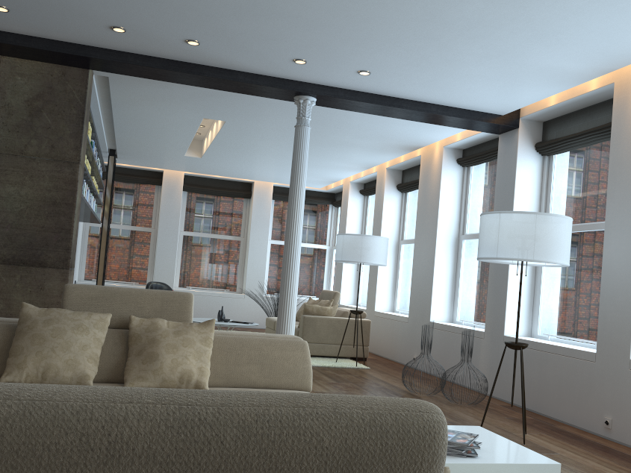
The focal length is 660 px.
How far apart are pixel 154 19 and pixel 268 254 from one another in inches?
355

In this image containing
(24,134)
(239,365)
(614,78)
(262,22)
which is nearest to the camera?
(239,365)

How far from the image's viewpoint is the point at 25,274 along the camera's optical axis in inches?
241

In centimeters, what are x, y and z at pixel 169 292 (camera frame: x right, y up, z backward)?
(-93, -35, -420)

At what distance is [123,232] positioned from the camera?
13209 mm

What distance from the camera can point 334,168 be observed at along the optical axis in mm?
11186

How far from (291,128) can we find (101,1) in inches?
151

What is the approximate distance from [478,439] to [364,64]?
3311 millimetres

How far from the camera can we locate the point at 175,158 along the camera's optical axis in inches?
456

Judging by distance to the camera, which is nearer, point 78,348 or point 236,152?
point 78,348

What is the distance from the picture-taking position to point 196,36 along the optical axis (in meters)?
5.49

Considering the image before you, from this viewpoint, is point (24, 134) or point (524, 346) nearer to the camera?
point (524, 346)

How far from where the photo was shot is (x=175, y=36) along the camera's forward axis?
553 cm

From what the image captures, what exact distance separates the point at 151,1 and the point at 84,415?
464 cm

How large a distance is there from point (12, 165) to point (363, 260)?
425 cm

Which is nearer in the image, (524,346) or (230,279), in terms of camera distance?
(524,346)

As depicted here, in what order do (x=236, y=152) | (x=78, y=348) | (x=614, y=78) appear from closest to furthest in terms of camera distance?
1. (x=78, y=348)
2. (x=614, y=78)
3. (x=236, y=152)

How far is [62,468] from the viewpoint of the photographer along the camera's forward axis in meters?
0.70

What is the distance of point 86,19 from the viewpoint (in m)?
5.30

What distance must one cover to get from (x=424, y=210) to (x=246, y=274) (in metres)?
5.33

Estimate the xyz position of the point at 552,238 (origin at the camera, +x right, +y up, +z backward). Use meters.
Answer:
(1.75, -0.01, -4.87)

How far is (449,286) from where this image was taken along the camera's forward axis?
8.76m

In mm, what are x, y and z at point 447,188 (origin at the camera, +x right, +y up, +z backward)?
(1757, 639, -8812)
